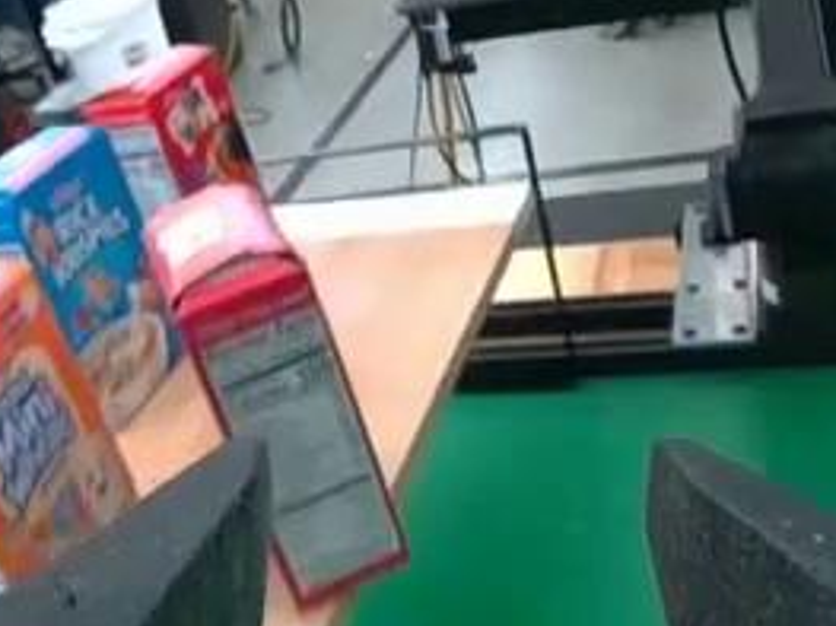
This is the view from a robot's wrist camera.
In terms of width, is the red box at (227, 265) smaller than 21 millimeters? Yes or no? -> no
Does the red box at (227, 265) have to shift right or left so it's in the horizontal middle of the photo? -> right
